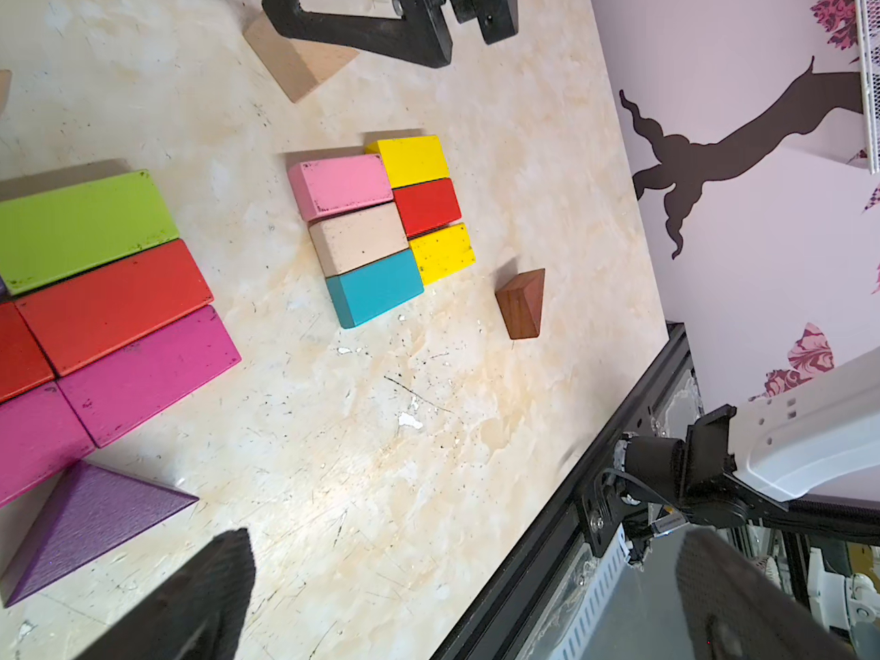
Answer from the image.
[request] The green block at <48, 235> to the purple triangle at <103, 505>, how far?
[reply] 0.094 m
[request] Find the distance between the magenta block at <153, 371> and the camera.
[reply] 0.187 m
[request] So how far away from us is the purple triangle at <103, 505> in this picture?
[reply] 0.159 m
